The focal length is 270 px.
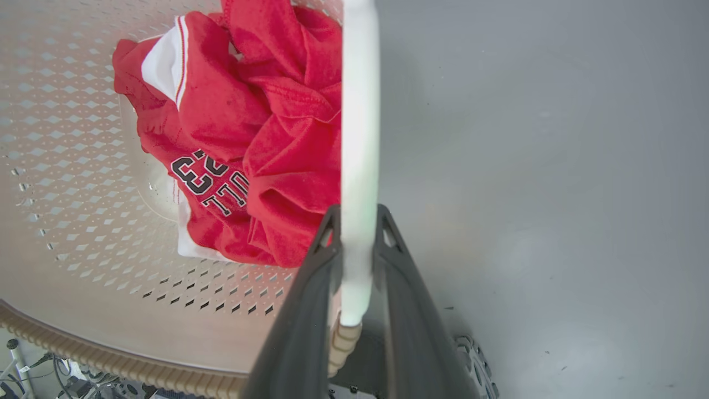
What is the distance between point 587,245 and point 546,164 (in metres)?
0.121

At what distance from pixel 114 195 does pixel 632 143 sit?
0.569 metres

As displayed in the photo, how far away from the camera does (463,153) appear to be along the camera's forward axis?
0.358 meters

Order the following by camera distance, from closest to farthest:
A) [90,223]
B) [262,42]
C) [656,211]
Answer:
[262,42], [90,223], [656,211]

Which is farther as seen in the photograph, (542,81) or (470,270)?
(470,270)

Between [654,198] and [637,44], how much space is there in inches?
7.13

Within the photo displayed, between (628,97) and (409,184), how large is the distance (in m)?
0.270

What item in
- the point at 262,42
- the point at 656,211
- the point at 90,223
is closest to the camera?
the point at 262,42

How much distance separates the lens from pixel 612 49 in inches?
11.61

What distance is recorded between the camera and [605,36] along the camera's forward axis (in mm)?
294

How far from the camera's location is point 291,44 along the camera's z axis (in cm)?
18.6

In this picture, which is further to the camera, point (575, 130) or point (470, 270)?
point (470, 270)

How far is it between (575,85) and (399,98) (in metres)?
0.205

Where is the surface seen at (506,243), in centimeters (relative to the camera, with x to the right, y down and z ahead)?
(21.3, 6.6, 37.1)

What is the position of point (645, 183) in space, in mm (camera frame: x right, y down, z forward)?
(351, -14, 310)

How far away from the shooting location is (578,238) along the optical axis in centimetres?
34.5

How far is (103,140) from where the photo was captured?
26.4 centimetres

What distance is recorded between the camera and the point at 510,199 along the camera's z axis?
0.356 meters

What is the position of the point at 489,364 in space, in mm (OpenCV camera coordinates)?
(219, 269, 423)

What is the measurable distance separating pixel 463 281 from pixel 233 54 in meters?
0.397

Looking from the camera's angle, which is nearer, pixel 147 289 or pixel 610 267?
pixel 147 289

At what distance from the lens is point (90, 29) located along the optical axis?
0.761 feet

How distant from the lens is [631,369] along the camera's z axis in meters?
0.367
